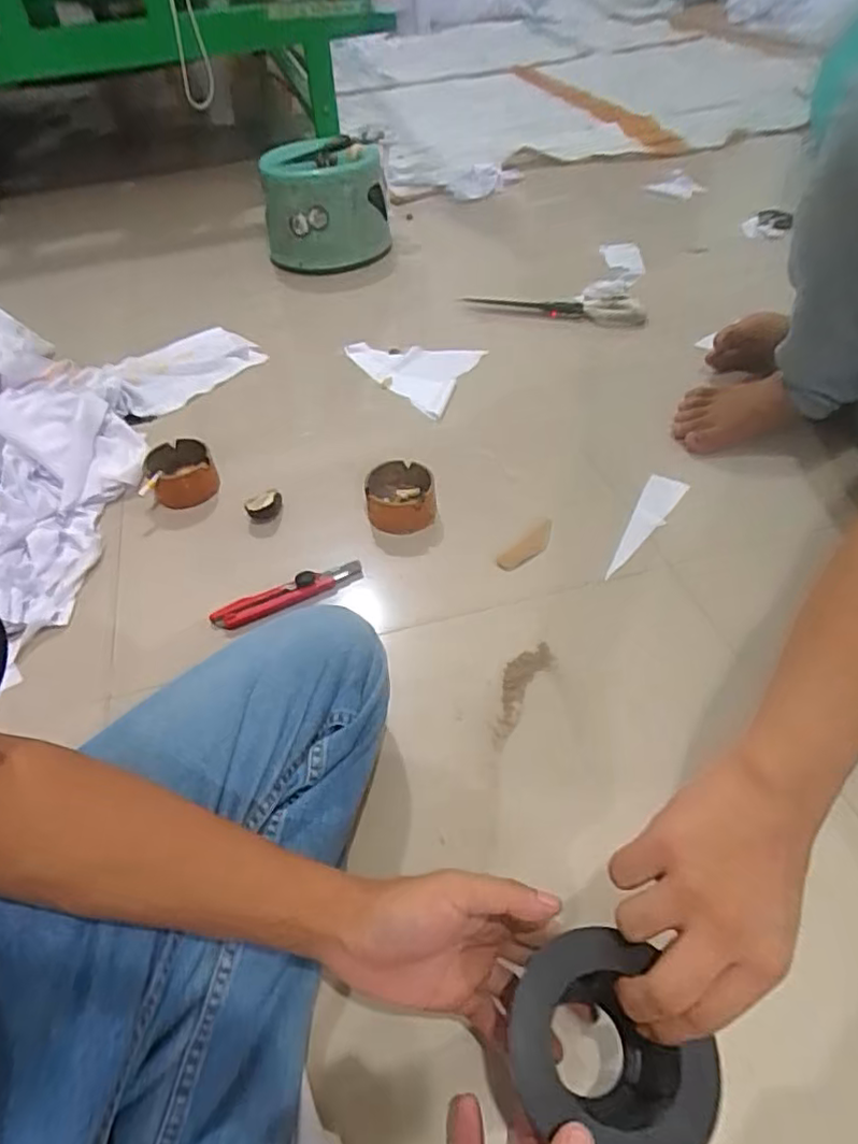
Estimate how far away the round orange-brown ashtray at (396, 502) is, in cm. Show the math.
Endpoints: (400, 459), (400, 535)
Real size ≈ 9.1 cm
Size in pixels = 535 − 459 = 76 px
Focal length ≈ 660 px
Distance = focal length × real size ÷ size in pixels = 660 × 9.1 ÷ 76 = 79.0 cm
